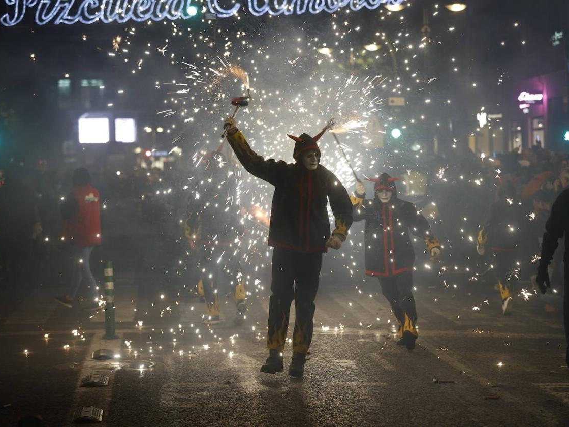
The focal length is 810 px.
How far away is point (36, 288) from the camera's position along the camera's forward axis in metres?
13.7

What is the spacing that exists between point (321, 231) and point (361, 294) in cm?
592

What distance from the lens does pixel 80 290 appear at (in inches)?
535

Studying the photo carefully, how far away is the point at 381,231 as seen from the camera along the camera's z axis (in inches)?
357

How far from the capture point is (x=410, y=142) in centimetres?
2158

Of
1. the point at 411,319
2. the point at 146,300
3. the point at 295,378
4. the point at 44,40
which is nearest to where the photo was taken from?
the point at 295,378

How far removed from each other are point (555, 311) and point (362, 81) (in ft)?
33.1

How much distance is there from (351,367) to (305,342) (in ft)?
1.96

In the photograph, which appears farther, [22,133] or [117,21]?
[22,133]

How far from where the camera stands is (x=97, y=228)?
11.8 meters

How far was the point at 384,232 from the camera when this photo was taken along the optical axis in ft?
29.7

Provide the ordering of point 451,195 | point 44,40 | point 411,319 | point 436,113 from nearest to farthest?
point 411,319 < point 451,195 < point 436,113 < point 44,40

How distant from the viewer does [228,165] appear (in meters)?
10.4

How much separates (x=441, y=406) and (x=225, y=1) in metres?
12.5

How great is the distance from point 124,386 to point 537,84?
115ft

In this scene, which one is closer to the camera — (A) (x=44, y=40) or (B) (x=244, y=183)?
(B) (x=244, y=183)

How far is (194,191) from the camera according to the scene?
33.7 feet

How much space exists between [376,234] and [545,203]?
244 inches

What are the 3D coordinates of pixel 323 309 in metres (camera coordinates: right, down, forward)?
(0.55, 1.35, 11.36)

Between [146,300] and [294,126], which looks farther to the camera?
[294,126]

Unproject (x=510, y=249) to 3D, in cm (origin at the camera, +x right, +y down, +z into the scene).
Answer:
(327, 53, 1175)

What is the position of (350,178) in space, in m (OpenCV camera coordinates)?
(1.45, -0.76, 17.69)

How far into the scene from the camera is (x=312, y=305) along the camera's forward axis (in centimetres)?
737
